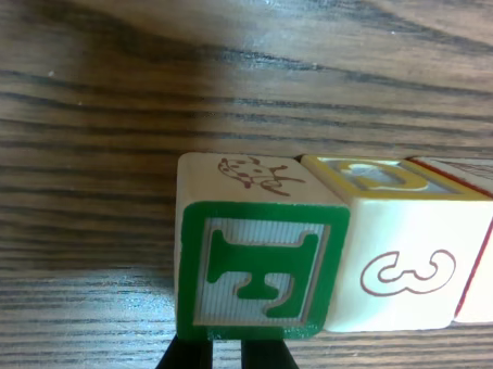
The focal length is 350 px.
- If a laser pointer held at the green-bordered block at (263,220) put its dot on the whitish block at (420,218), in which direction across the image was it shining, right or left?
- Right
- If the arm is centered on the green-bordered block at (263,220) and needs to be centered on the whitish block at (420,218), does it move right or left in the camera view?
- Right
